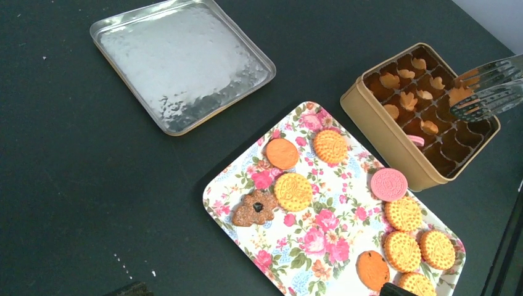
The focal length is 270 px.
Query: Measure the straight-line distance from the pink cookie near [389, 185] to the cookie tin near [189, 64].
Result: Around 314 millimeters.
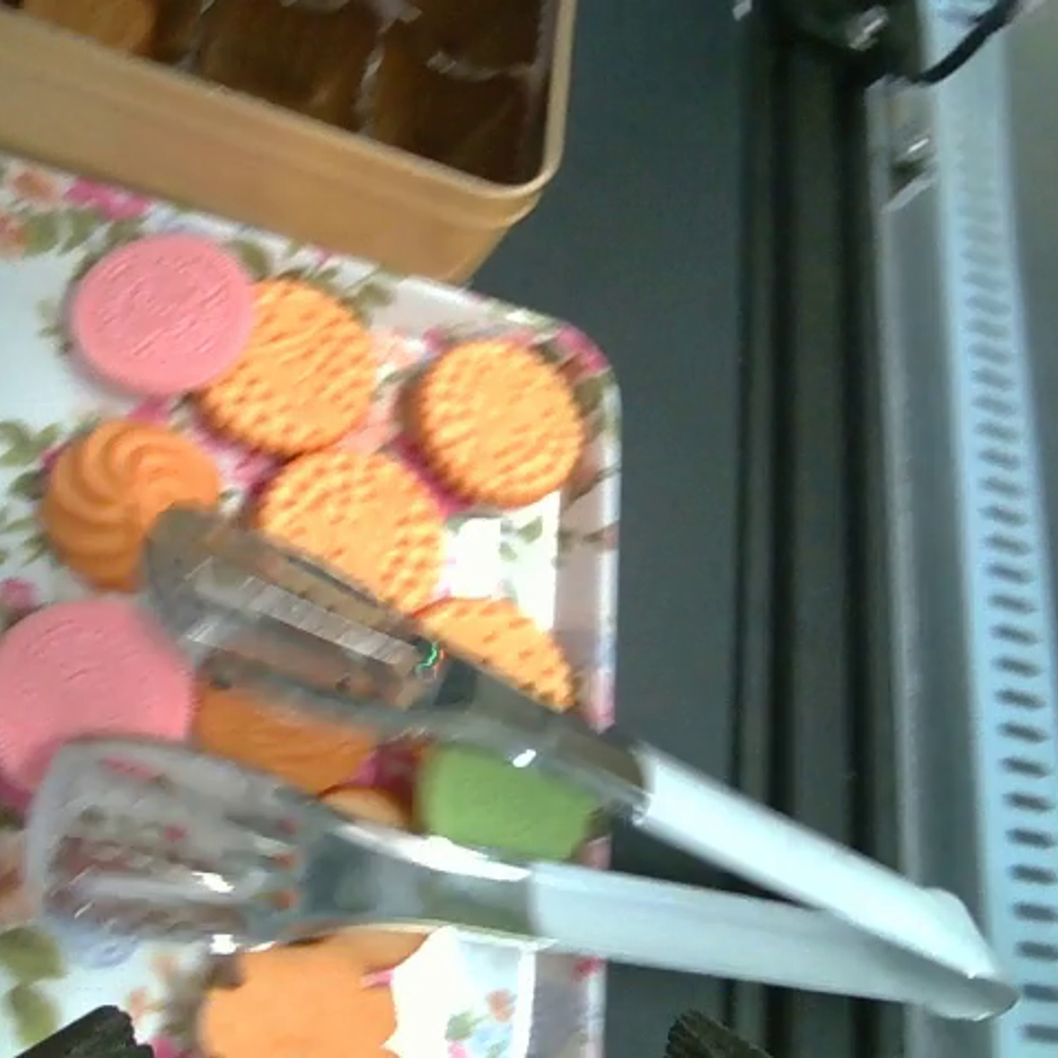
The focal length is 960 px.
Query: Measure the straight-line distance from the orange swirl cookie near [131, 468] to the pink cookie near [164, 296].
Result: Around 47 millimeters.
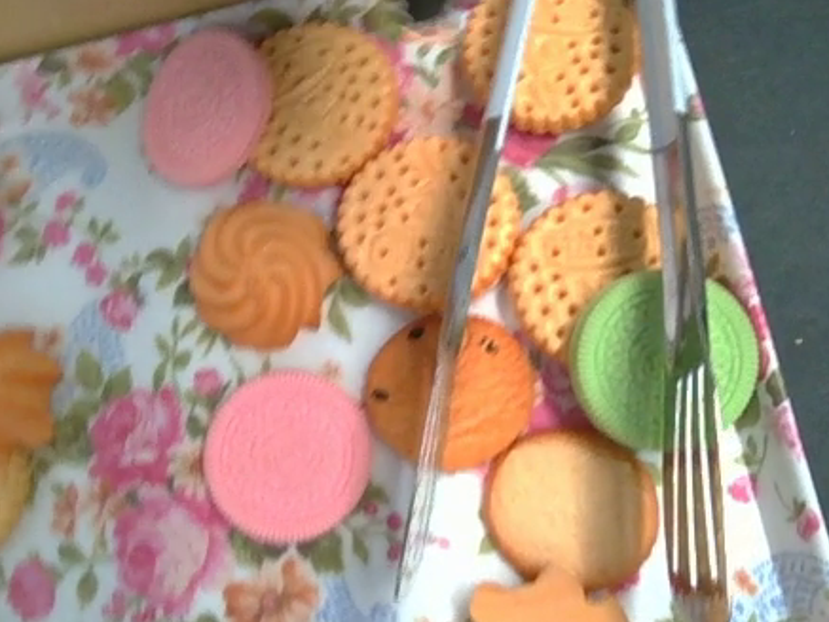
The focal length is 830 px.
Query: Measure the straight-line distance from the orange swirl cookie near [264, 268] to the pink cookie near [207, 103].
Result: Around 52 millimeters.
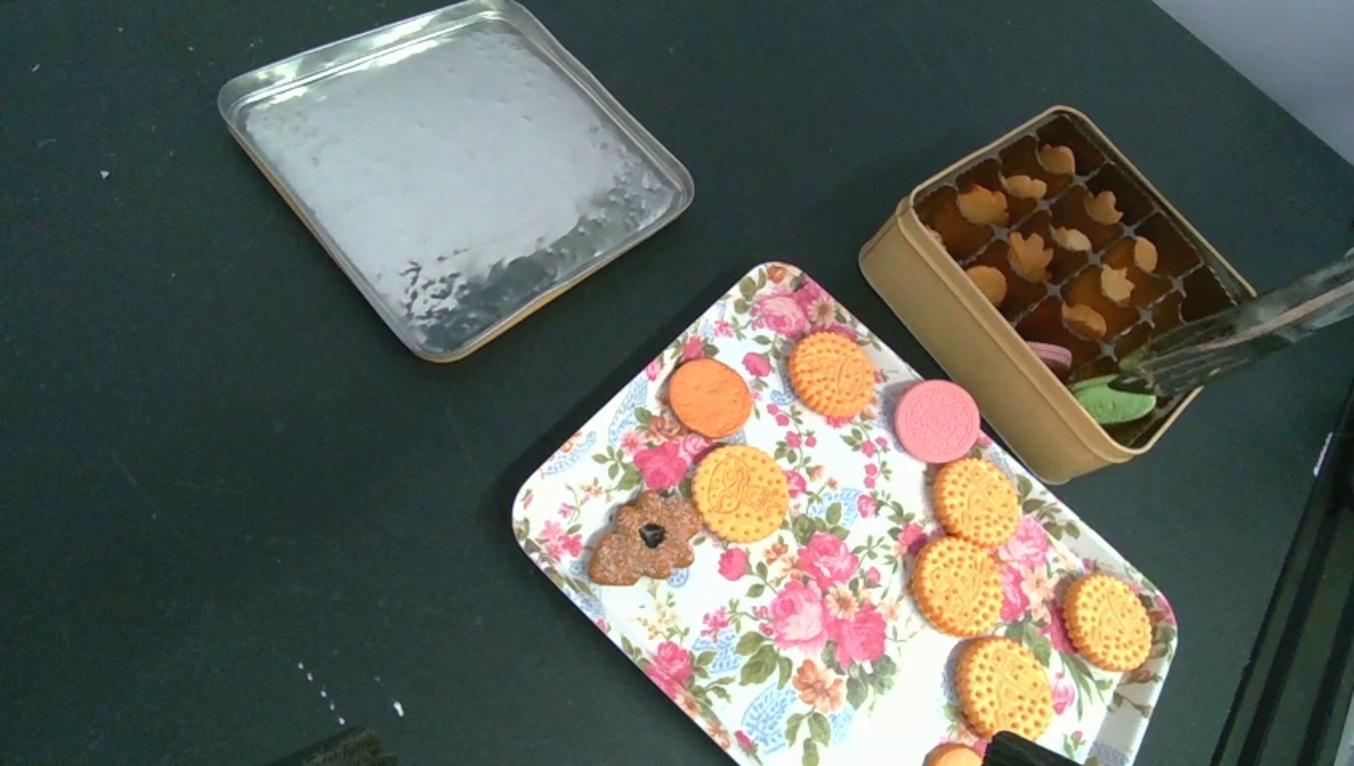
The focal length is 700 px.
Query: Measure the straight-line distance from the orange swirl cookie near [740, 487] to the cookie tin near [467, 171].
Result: Around 222 millimeters.
